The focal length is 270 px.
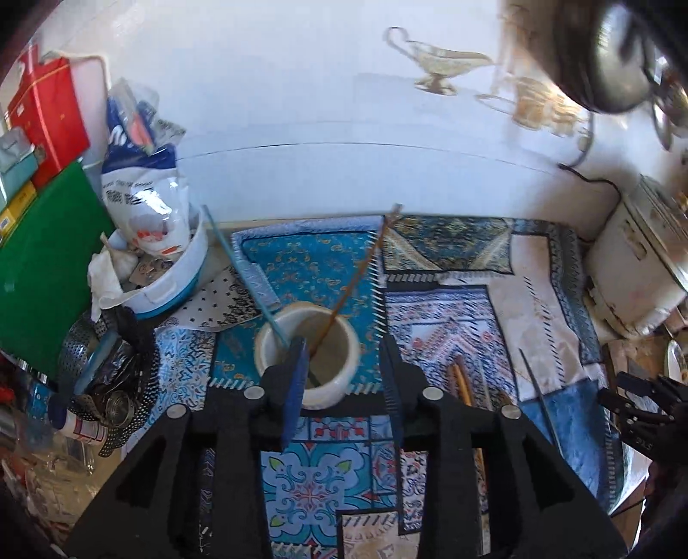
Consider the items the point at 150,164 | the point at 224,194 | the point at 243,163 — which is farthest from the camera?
the point at 224,194

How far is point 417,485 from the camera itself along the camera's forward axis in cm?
22.0

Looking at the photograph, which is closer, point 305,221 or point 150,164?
point 150,164

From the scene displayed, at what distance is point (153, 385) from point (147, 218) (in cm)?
20.0

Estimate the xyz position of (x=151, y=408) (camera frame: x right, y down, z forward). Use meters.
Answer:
(-0.239, 0.161, 0.232)

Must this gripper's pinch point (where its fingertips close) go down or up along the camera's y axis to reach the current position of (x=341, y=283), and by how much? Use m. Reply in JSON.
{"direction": "up", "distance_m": 0.027}

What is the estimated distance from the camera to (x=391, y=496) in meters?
0.213

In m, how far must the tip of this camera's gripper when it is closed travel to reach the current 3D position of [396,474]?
0.215

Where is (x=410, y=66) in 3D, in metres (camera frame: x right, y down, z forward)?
(0.075, -0.239, 0.221)

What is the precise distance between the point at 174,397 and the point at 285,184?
334 millimetres

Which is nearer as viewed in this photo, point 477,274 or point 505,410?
point 505,410

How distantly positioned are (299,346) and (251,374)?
0.233m

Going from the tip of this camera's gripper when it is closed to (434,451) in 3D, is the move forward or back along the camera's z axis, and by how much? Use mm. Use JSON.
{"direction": "back", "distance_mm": 74}

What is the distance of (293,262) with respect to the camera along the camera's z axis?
0.412 meters

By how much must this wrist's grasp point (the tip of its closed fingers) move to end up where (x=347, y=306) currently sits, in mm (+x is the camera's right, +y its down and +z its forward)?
(5, 4, 235)

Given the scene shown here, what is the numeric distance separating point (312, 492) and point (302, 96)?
1.463ft

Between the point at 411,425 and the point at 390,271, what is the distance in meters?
0.343

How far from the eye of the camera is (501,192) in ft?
1.169

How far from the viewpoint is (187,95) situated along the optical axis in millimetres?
226

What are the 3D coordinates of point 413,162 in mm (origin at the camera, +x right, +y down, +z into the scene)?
(95, -158, 329)

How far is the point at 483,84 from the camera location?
22.5 cm

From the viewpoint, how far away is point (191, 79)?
207mm

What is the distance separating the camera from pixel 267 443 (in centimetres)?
6.5

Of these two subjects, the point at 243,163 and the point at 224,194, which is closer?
the point at 243,163

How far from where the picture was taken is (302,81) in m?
0.234

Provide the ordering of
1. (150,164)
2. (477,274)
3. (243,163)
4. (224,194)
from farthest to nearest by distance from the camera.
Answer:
(477,274) > (224,194) > (243,163) > (150,164)

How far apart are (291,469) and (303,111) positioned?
414 millimetres
